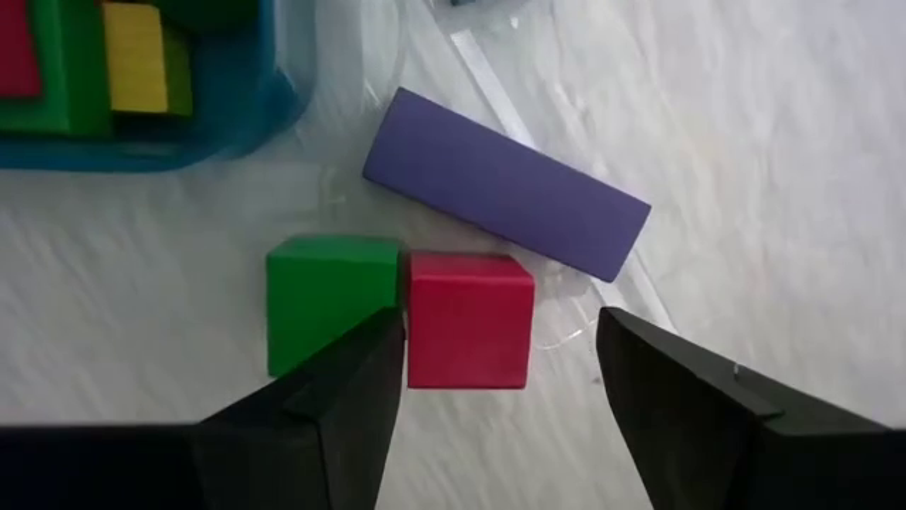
The direction from the red cube at pixel (470, 289) to the long purple block at pixel (442, 160) in the image: down or up?
Answer: up
Would the long purple block at pixel (442, 160) turn out narrow enough for fingers spreading to 1.8 inches? Answer yes or no.
Answer: yes
